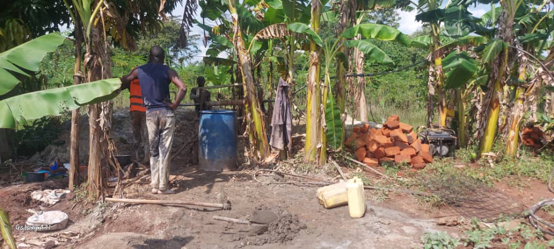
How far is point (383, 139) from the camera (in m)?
7.629
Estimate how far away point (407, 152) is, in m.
7.402
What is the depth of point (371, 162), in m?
7.238
